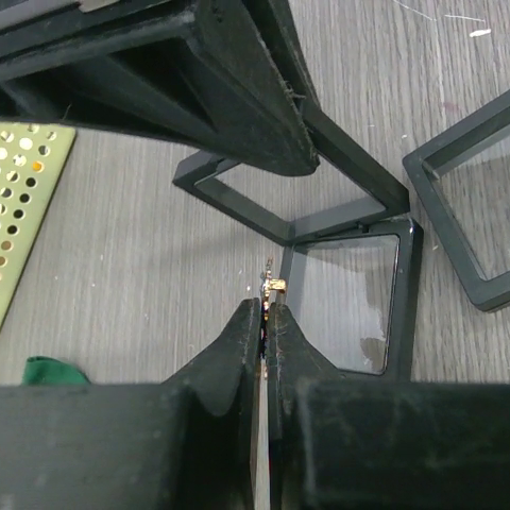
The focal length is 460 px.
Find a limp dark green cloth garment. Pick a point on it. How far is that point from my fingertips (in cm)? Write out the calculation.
Where the fingertips would meet: pixel (261, 312), depth: about 14.9 cm
Limp dark green cloth garment: pixel (47, 372), depth: about 32.6 cm
Forward = object depth - fingertip depth = 32.6 - 14.9 = 17.7 cm
Right of the fingertips: about -15.7 cm
Down from the fingertips: about 6.5 cm
Straight-line distance = sqrt(forward^2 + right^2 + down^2) = sqrt(17.7^2 + (-15.7)^2 + 6.5^2) = 24.5 cm
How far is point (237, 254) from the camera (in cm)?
26.2
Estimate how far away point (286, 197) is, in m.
0.25
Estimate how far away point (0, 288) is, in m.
0.41
